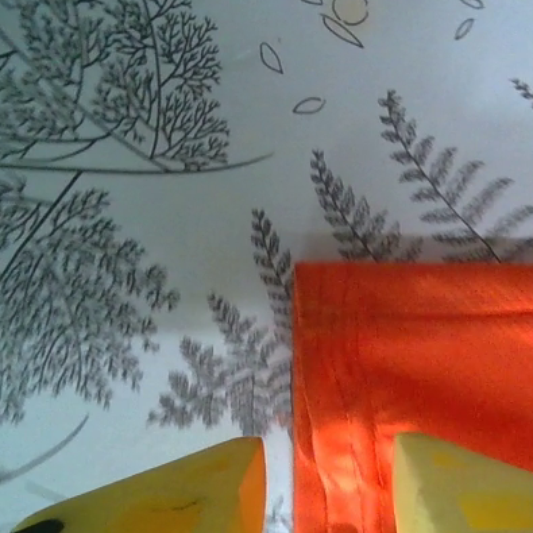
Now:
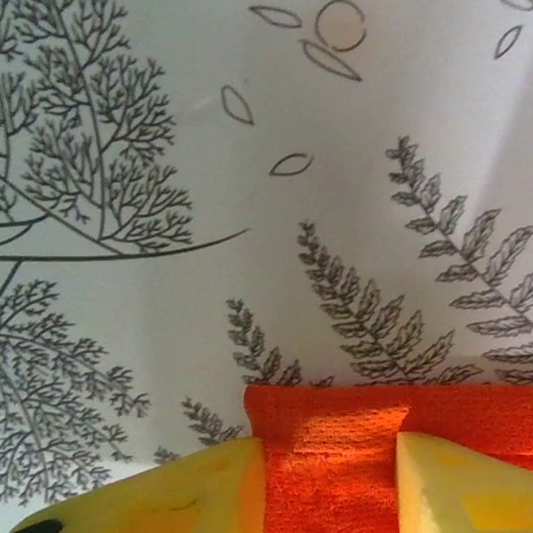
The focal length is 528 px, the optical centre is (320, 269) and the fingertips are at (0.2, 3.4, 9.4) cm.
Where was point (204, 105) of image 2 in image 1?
[245, 56]
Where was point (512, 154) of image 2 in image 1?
[465, 108]
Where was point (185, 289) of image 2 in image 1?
[218, 200]
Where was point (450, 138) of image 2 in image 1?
[423, 94]
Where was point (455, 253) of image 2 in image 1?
[425, 179]
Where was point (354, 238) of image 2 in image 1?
[352, 164]
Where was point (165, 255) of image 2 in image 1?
[204, 172]
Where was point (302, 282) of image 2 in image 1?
[312, 197]
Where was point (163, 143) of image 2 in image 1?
[211, 82]
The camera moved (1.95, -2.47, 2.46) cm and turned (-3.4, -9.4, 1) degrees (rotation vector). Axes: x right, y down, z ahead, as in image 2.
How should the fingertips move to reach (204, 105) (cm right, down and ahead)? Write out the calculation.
Match in image 1: (245, 56)
Lens distortion: small
Corrected for the turn = (245, 56) rotated by (3.4, 9.4, -1) degrees = (327, 22)
Parallax in x = 327 - 204 = 123 px
Pixels from centre = 327 - 320 = 7 px
Depth = (focal length × move right - pixels from centre × move ahead) / parallax = (528 × 1.95 - 7 × 2.46) / 123 = (1029.6 - 17.22) / 123 = 1012.38 / 123 = 8.2 cm
Right of the camera = (x - centre x) × depth / focal length = (204 - 320) × 8.2 / 528 = -1.8 cm
Down from the camera = (y - centre y) × depth / focal length = (105 - 269) × 8.2 / 528 = -2.5 cm
From the fingertips = (right, down, depth) - fingertips = (-1.8, -2.5, 8.2) - (0.2, 3.4, 9.4) = (-2.0, -5.9, -1.2) cm
Would closing now pinch that exact spot? no
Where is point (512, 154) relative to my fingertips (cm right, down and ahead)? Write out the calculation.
Match in image 1: (465, 108)
Lens distortion: small
Corrected for the turn = (465, 108) rotated by (3.4, 9.4, -1) degrees = (564, 58)
Parallax in y = 58 - 154 = -96 px
Pixels from centre = 58 - 269 = -211 px
Depth = (focal length × move down - pixels from centre × move ahead) / parallax = (528 × (-2.47) - (-211) × 2.46) / (-96) = (-1304.16 - (-519.06)) / (-96) = -785.1 / (-96) = 8.2 cm
Right of the camera = (x - centre x) × depth / focal length = (512 - 320) × 8.2 / 528 = 3.0 cm
Down from the camera = (y - centre y) × depth / focal length = (154 - 269) × 8.2 / 528 = -1.8 cm
From the fingertips = (right, down, depth) - fingertips = (3.0, -1.8, 8.2) - (0.2, 3.4, 9.4) = (2.8, -5.2, -1.2) cm
Would closing now pinch that exact spot? no
